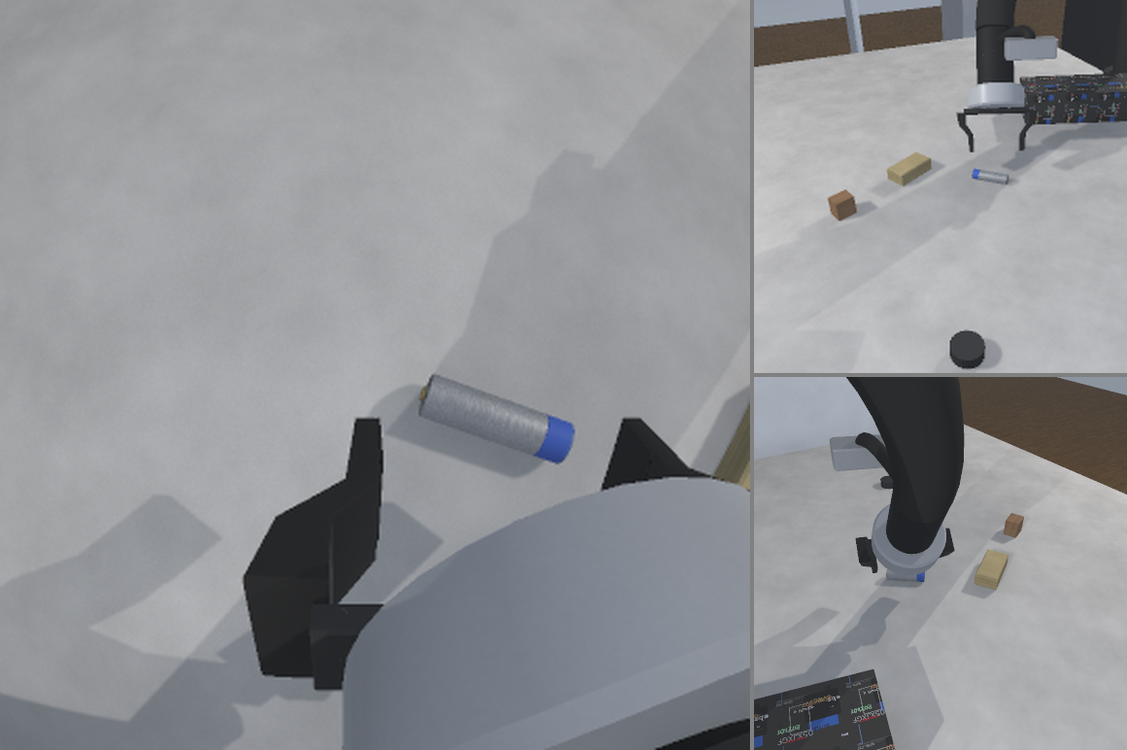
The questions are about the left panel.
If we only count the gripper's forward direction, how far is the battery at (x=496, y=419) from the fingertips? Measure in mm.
29 mm
